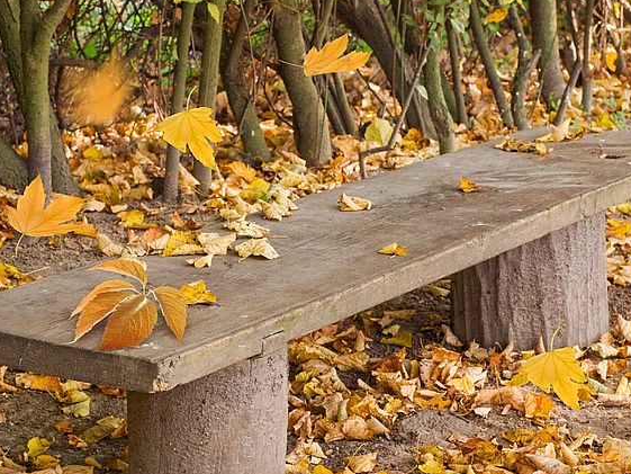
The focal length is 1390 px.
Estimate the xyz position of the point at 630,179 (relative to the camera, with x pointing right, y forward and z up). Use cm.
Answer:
(85, 373, 15)

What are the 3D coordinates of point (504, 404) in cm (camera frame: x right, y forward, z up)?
(47, 348, -42)

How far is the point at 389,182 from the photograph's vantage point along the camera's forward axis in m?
3.72

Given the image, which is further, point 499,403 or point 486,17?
point 486,17

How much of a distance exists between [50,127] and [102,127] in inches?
33.6

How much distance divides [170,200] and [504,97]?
176 cm

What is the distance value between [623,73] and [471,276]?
296 cm

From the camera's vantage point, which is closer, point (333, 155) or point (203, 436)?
point (203, 436)

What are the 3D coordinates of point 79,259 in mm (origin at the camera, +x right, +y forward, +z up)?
(-706, 4157, -67)

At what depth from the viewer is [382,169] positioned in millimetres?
5169

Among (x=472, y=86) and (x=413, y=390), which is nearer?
(x=413, y=390)

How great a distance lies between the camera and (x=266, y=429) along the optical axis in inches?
111

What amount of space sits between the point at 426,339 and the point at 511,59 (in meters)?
3.31

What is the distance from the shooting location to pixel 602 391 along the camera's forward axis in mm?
3638

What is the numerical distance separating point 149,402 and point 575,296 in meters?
1.59

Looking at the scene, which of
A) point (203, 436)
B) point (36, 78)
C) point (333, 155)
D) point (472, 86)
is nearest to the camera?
point (203, 436)

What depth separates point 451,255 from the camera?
10.1 ft

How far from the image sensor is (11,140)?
5.13 meters

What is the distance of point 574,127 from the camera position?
5.73 meters

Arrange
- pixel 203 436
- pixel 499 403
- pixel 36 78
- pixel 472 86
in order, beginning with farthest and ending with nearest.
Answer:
pixel 472 86, pixel 36 78, pixel 499 403, pixel 203 436

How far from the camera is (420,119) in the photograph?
5.53 meters

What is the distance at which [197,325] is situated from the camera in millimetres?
2527

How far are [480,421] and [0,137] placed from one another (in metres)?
2.12
